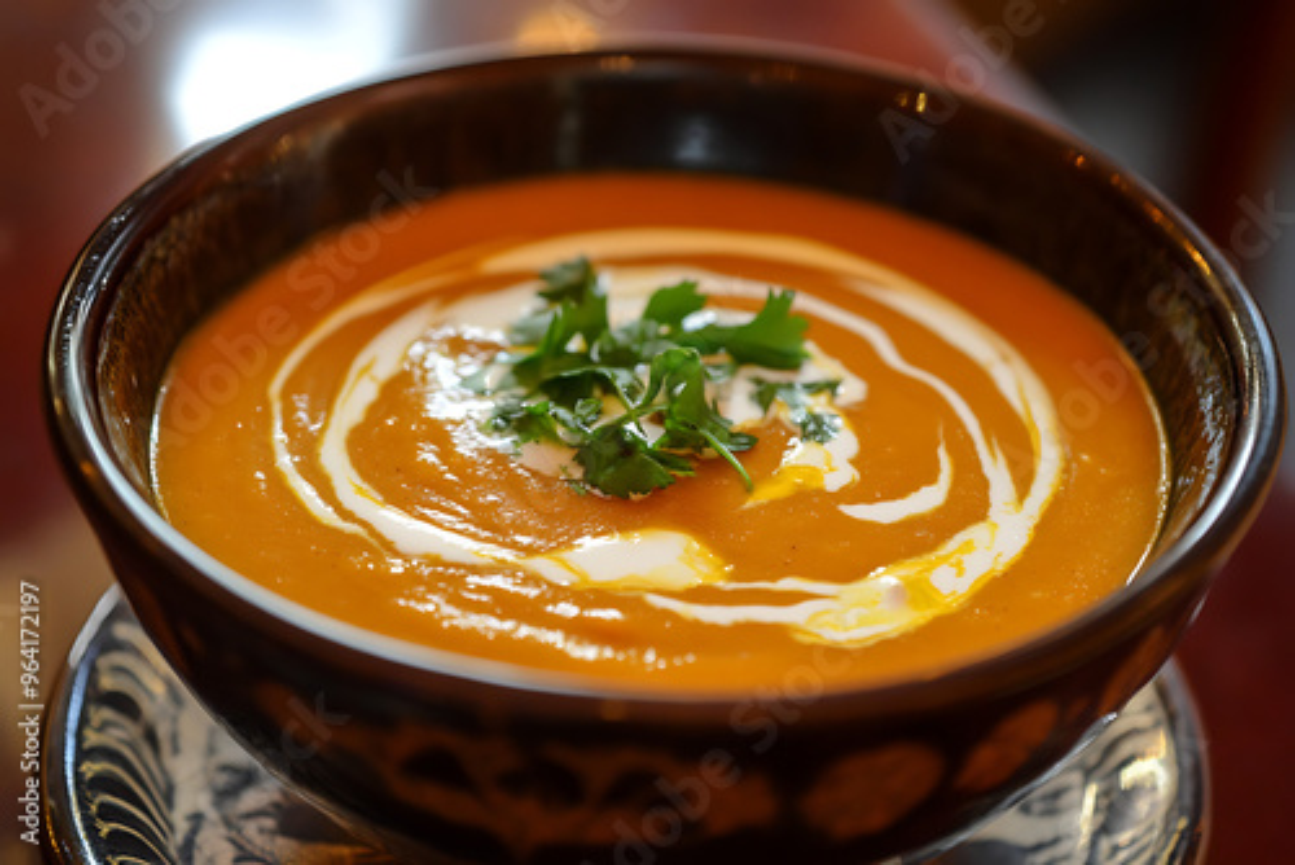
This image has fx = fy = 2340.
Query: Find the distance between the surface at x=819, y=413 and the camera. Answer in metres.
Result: 0.312
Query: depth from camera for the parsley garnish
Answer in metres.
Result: 0.313
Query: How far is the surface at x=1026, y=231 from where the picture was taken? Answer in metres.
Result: 0.348
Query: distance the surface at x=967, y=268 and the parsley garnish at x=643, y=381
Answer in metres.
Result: 0.066
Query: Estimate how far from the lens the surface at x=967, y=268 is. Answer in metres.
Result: 0.354
